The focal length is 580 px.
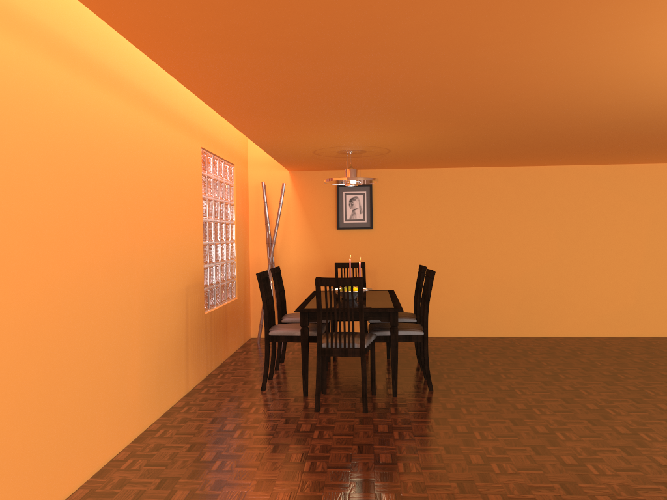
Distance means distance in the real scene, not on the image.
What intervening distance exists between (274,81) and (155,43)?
2.04 feet

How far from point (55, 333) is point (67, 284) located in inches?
8.3

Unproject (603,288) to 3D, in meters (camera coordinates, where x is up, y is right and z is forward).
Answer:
(-0.38, 2.69, 5.76)

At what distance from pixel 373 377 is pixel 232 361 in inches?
62.0

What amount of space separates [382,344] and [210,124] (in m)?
2.58

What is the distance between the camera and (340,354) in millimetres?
3430

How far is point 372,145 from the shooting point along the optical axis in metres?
4.31

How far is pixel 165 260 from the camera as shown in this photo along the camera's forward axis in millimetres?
3496

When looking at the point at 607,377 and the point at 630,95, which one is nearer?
the point at 630,95

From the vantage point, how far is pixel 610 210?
5.74 meters

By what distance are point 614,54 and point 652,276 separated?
425 cm

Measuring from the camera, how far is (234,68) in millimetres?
2297

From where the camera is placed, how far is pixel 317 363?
3.45 m

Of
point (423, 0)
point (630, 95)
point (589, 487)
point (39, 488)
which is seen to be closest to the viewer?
point (423, 0)

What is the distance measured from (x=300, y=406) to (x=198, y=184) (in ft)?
5.76

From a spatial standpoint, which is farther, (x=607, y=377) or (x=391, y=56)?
(x=607, y=377)

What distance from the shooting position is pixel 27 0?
2095 mm

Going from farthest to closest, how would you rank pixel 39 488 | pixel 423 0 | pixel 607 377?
pixel 607 377 → pixel 39 488 → pixel 423 0

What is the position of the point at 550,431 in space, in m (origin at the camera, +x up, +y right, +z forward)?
(-0.95, 1.14, 3.03)

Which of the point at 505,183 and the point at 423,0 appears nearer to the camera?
the point at 423,0

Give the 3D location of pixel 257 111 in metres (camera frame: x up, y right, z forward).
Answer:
(0.74, -0.40, 3.07)

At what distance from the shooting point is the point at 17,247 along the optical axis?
2.02m

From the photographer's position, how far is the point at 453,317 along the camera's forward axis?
19.2 ft
